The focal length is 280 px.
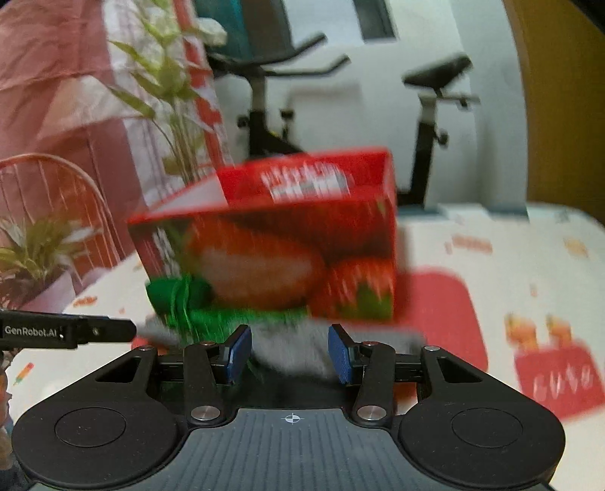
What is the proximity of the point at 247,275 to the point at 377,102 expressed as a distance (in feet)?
3.352

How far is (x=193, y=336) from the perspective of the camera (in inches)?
9.62

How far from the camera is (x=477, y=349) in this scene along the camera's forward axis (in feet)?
0.633

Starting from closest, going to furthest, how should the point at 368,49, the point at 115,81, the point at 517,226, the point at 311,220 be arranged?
1. the point at 311,220
2. the point at 517,226
3. the point at 115,81
4. the point at 368,49

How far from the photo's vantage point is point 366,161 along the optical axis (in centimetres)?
38.2

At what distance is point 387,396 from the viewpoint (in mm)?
66

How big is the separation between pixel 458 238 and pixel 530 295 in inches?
6.13

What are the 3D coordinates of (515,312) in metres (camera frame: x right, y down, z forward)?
(0.221, 0.048, 0.208)

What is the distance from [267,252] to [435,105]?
78.2cm

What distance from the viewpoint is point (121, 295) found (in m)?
0.406

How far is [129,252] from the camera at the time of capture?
568 mm

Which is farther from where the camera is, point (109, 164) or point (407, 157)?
point (407, 157)

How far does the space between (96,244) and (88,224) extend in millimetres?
45

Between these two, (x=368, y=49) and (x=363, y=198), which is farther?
(x=368, y=49)

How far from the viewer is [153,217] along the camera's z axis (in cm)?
28.0

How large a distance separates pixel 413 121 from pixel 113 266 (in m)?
1.121

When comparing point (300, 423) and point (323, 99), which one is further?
point (323, 99)

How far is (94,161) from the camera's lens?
0.450m

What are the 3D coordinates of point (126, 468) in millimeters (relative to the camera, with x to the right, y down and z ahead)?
(-32, 40, 37)

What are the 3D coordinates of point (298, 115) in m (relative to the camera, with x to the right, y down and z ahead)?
(0.035, -0.635, 1.096)

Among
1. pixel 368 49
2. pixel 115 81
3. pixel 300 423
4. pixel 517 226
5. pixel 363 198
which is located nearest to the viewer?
pixel 300 423

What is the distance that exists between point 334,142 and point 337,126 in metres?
0.074

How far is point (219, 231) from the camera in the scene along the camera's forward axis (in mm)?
257
